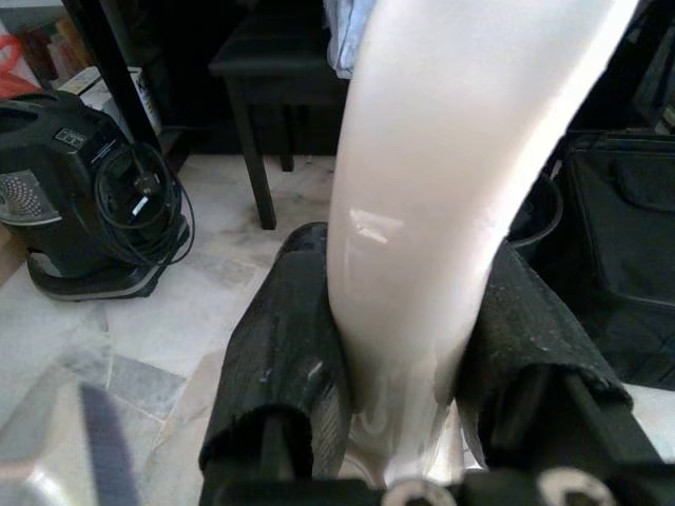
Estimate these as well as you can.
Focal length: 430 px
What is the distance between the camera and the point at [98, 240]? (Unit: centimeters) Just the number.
84.4
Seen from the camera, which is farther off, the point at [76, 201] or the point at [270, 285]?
point at [76, 201]
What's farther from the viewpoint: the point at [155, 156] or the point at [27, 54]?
point at [27, 54]
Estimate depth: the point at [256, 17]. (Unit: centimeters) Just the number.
89.6
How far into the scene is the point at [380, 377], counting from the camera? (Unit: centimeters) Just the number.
6.3
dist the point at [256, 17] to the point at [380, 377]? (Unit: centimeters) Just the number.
99.5
